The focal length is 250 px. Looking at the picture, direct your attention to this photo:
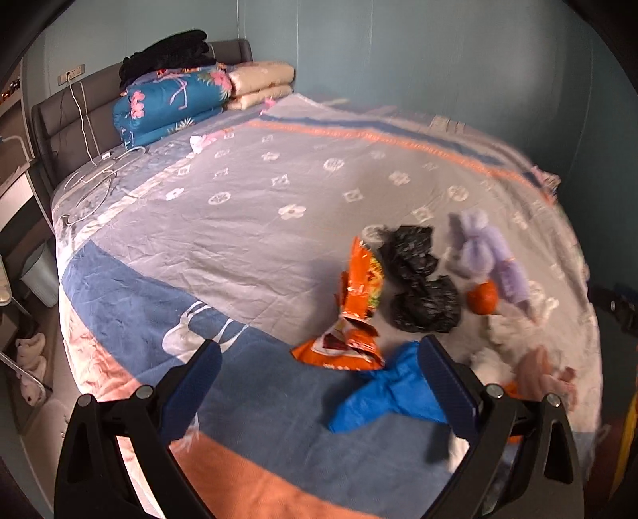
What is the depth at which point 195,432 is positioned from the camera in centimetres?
16.8

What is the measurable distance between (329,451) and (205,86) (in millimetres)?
1466

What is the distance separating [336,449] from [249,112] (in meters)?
1.456

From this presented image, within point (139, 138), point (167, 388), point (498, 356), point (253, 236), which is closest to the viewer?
point (167, 388)

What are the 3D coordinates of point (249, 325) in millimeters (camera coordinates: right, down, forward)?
(-78, 61, 262)

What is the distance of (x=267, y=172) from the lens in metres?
0.505

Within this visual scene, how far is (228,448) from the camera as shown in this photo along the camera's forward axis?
6.43 inches

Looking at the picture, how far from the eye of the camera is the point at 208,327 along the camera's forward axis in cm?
25.6

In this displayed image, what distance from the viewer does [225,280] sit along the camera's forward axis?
0.305 m

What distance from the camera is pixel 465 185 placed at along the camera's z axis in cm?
45.4

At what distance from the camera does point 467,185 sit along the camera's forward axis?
0.453 meters

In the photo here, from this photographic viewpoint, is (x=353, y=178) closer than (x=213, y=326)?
No

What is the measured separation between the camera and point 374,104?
49.61 inches

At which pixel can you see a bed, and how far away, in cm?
[247,223], 39.2 cm

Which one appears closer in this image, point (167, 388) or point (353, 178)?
point (167, 388)

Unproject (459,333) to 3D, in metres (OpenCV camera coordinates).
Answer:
(0.168, 0.074, 0.252)

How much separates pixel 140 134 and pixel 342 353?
1342 millimetres

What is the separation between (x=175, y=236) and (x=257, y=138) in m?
0.428
